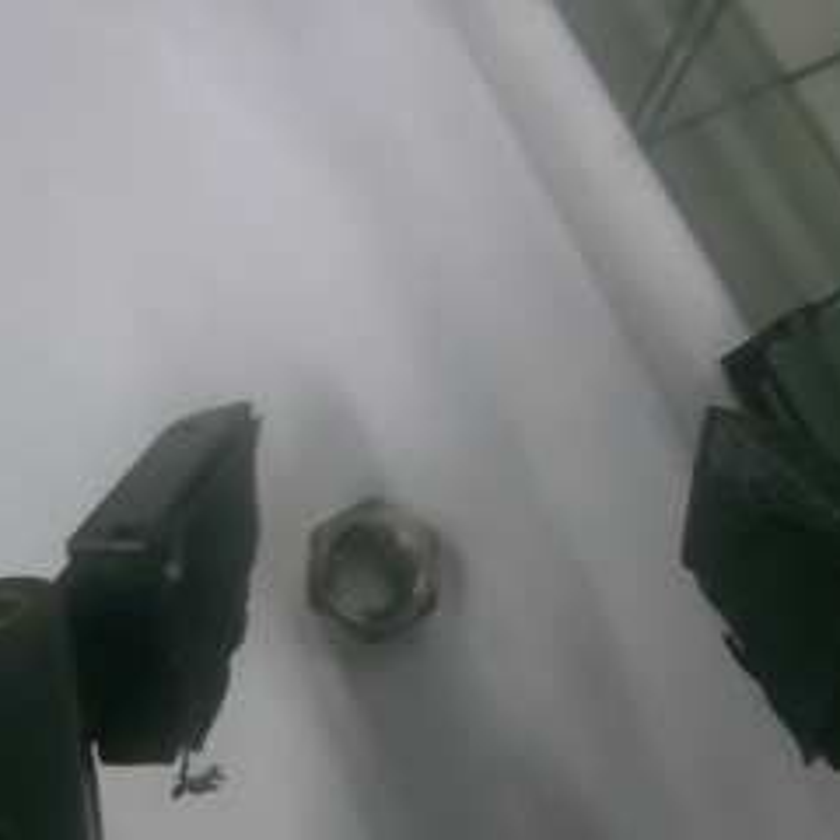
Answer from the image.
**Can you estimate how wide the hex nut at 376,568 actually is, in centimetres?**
About 2.1 cm

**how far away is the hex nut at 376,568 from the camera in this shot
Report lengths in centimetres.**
About 13.0 cm

